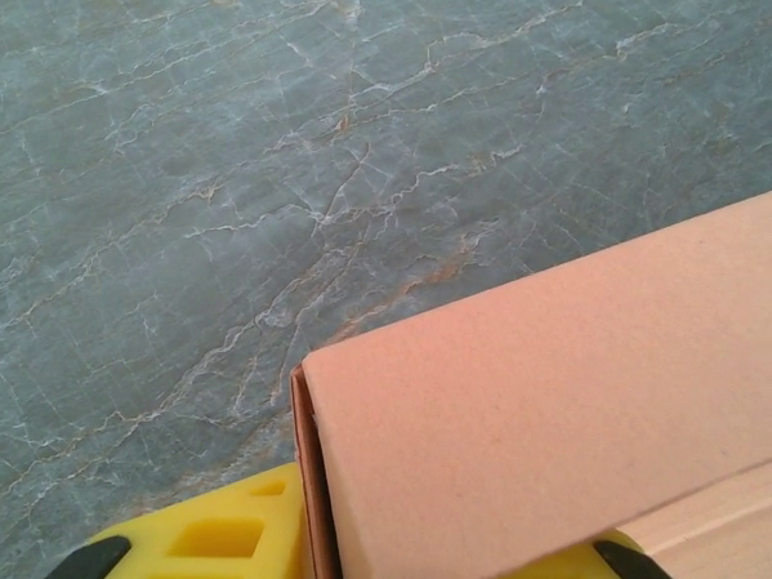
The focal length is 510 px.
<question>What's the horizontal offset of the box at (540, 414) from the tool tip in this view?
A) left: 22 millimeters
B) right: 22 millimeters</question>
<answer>B)</answer>
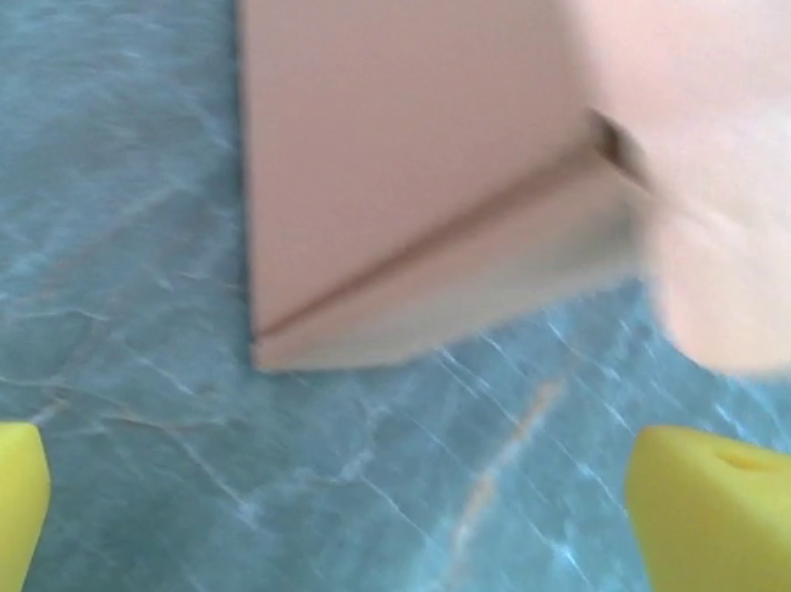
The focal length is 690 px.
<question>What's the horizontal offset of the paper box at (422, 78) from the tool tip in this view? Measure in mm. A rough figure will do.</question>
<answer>Right: 14 millimeters</answer>
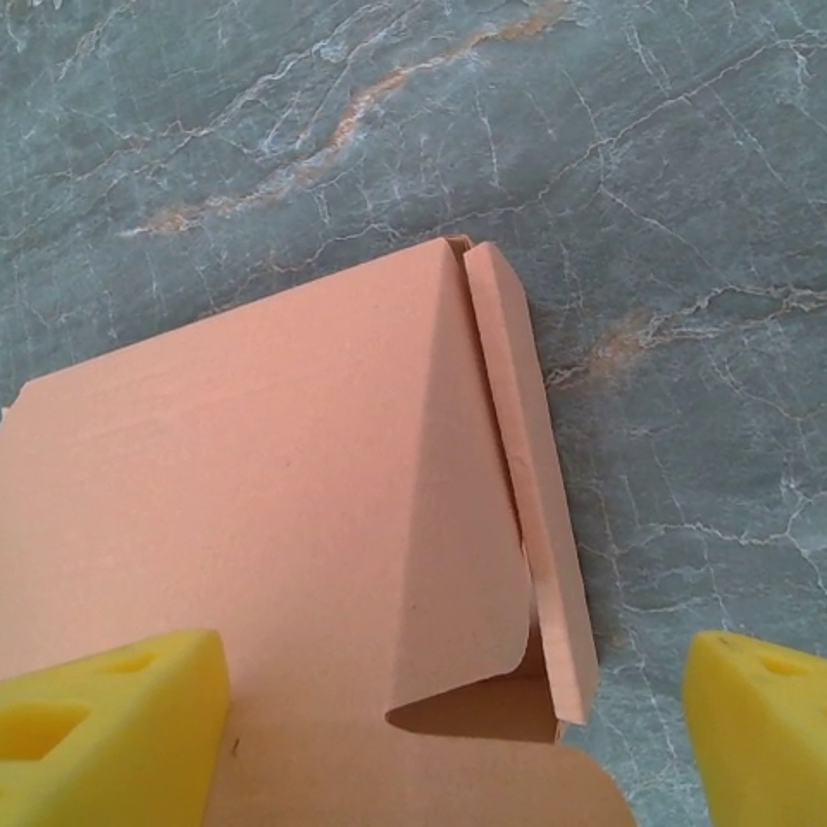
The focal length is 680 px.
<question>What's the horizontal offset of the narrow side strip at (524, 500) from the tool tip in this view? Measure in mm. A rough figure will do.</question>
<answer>Right: 15 millimeters</answer>
